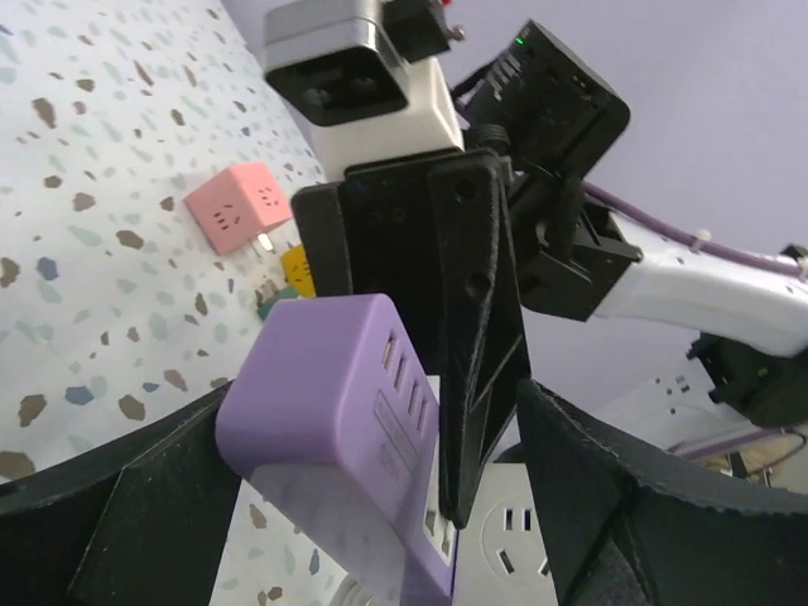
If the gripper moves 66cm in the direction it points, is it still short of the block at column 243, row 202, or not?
no

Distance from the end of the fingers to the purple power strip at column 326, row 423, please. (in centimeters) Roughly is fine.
I'd put it at 5cm.

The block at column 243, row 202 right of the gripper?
no

